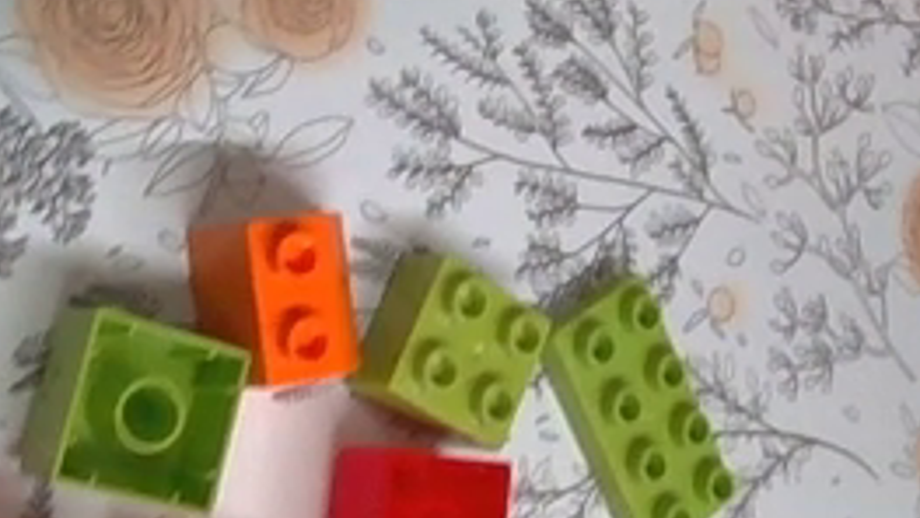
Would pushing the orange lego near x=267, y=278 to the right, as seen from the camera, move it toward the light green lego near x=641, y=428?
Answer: yes
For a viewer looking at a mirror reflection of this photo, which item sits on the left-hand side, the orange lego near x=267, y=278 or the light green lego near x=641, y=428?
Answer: the light green lego
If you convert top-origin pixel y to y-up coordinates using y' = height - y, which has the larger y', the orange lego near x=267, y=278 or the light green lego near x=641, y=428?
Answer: the orange lego
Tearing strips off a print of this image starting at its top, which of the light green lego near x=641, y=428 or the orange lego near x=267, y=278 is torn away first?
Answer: the orange lego
